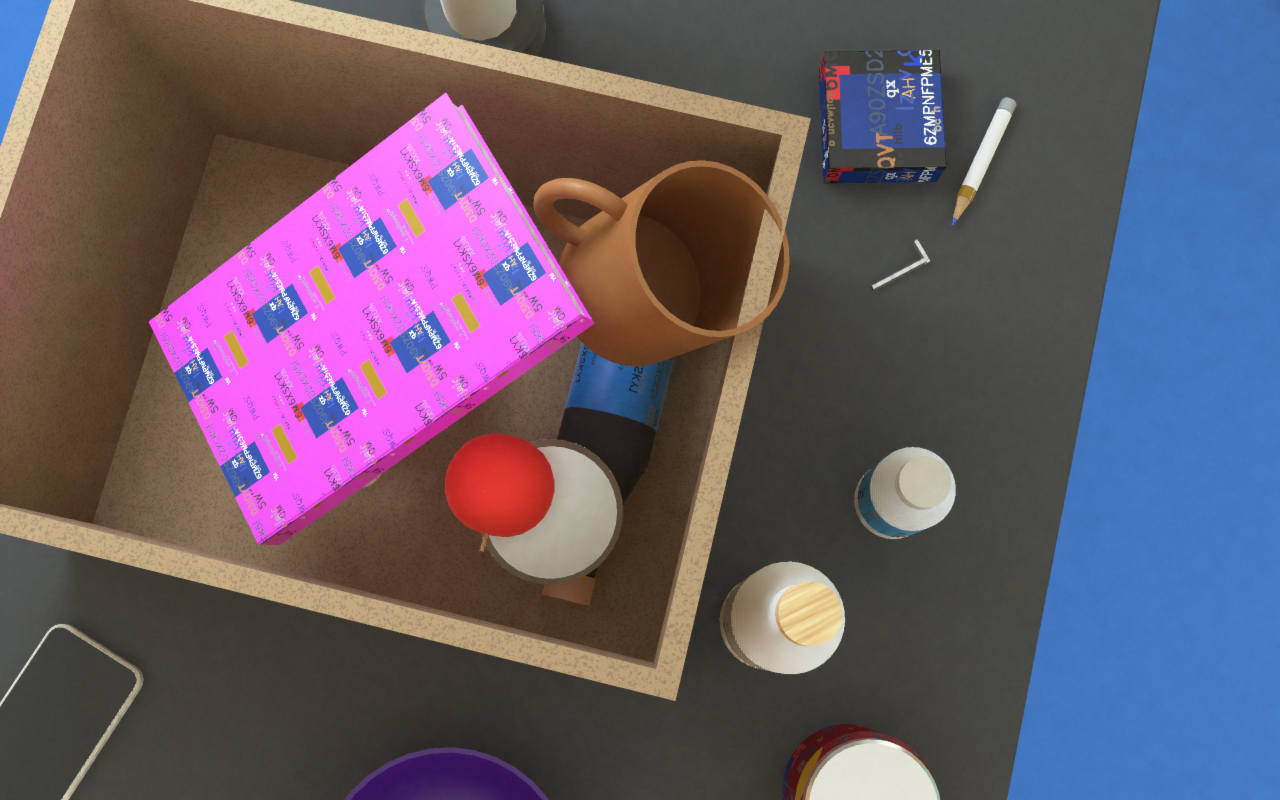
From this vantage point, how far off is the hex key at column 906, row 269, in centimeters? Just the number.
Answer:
88.4
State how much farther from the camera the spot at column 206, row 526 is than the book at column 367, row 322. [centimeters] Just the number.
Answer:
17.6
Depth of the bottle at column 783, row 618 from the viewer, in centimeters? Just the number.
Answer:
61.8
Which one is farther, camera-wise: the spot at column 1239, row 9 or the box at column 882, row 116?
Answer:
spot at column 1239, row 9
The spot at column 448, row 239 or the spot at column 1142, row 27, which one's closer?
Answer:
spot at column 448, row 239
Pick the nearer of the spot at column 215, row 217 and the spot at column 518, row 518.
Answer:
spot at column 518, row 518
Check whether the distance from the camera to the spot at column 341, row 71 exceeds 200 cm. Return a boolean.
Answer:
false
